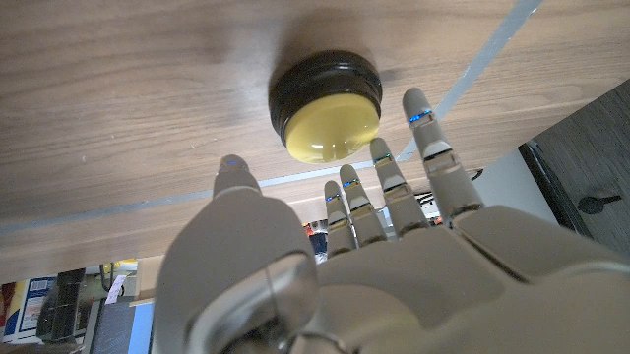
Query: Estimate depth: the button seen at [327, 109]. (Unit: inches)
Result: I'd say 5.4 in.
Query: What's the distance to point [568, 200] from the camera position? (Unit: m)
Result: It's about 1.254 m away.
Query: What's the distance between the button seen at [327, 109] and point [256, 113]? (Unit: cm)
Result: It's about 6.4 cm.
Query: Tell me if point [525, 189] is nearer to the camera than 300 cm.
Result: yes
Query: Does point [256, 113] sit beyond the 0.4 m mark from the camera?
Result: no
